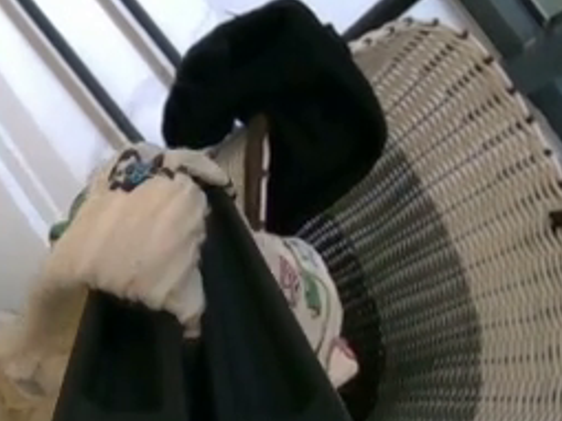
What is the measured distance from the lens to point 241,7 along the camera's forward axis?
1.203m

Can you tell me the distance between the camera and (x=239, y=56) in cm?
57.7

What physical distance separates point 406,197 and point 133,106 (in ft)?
1.373

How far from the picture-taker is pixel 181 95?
0.618 meters

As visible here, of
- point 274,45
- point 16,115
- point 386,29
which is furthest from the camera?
point 16,115

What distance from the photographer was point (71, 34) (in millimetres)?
1022

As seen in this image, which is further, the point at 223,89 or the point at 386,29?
the point at 386,29

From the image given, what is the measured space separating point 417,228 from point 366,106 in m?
0.316

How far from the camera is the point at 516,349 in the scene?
766 mm

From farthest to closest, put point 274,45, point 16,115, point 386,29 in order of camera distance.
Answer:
point 16,115, point 386,29, point 274,45

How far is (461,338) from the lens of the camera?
828mm

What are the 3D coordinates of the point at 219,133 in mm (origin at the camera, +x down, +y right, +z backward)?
(-66, -54, -618)

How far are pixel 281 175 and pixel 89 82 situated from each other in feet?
1.581

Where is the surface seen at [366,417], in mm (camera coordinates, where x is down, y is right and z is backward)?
(246, 97, -892)

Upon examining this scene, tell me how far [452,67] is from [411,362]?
34.0 centimetres

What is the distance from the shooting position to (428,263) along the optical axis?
868 mm

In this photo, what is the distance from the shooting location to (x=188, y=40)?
112.8cm

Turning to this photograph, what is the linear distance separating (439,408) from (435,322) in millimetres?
97

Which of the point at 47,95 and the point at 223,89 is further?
the point at 47,95

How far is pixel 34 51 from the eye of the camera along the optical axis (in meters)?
0.977

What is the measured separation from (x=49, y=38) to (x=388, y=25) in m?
0.512

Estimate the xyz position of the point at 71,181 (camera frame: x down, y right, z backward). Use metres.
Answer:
(-0.040, -0.286, -0.948)

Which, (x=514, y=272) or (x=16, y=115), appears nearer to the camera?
(x=514, y=272)
